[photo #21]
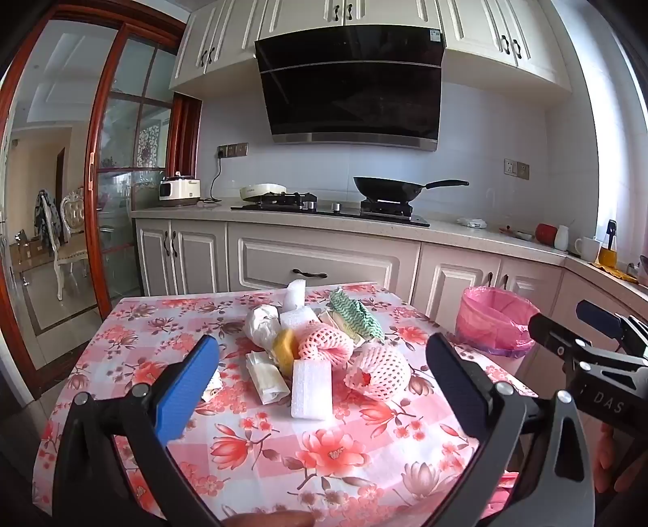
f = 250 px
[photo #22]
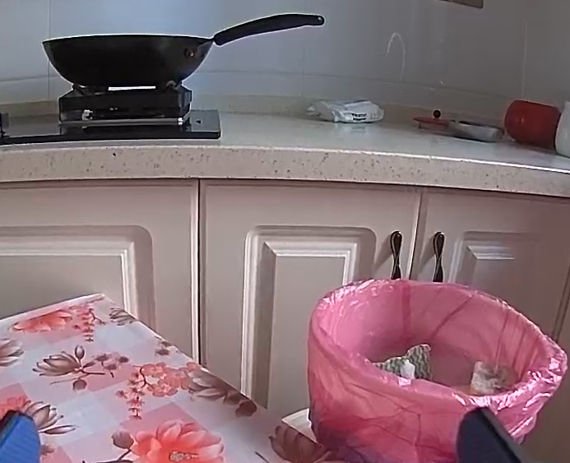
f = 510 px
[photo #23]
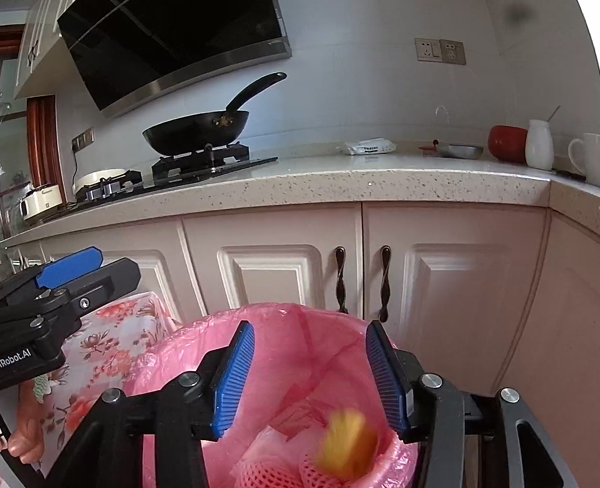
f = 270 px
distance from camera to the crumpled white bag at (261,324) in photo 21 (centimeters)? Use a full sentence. The distance from the camera to the crumpled white bag at (261,324) in photo 21 is 43.5 cm.
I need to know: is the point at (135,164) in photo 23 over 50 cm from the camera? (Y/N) Y
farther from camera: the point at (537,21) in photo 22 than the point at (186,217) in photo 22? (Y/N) Y
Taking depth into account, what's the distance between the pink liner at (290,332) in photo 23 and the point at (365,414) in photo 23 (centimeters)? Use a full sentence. The pink liner at (290,332) in photo 23 and the point at (365,414) in photo 23 are 12.7 cm apart.
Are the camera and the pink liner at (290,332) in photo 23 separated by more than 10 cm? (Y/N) Y
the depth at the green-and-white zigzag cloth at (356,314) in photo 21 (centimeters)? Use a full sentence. The depth at the green-and-white zigzag cloth at (356,314) in photo 21 is 44.5 cm.
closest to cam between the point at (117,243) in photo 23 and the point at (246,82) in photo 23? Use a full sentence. In the depth comparison of the point at (117,243) in photo 23 and the point at (246,82) in photo 23, the closer one is the point at (117,243) in photo 23.
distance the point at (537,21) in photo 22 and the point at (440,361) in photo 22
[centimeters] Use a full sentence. The 3D distance between the point at (537,21) in photo 22 and the point at (440,361) in photo 22 comes to 102.4 cm.
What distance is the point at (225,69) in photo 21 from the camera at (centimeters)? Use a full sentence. The camera is separated from the point at (225,69) in photo 21 by 100.4 cm.
